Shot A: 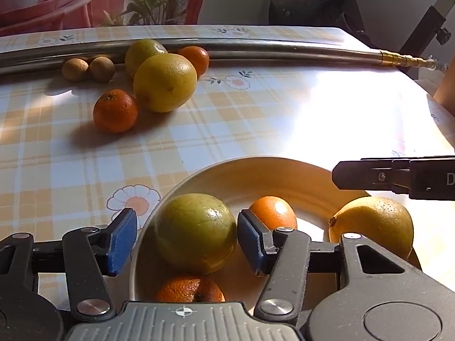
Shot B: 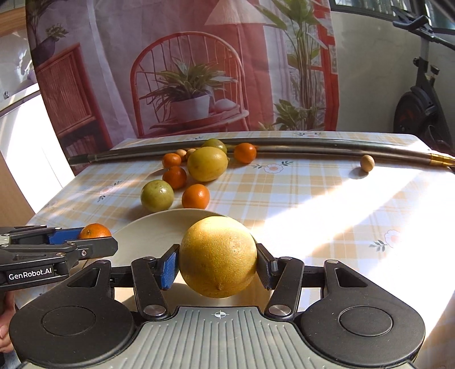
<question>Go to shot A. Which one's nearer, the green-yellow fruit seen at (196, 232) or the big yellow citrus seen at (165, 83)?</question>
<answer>The green-yellow fruit.</answer>
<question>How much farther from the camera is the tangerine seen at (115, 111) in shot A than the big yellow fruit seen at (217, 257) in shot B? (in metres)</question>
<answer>0.142 m.</answer>
